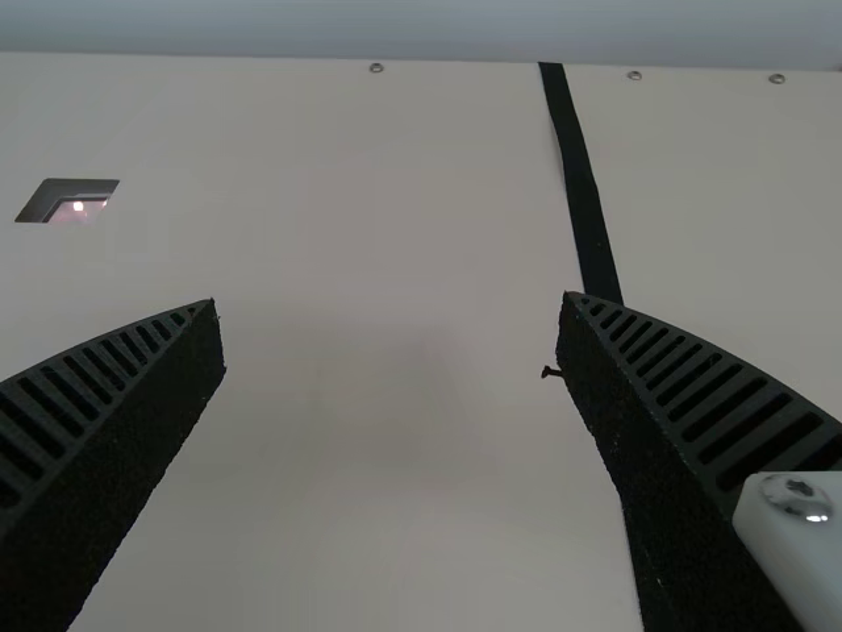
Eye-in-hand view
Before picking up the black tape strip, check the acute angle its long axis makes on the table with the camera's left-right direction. 88°
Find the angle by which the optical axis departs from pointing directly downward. 36°
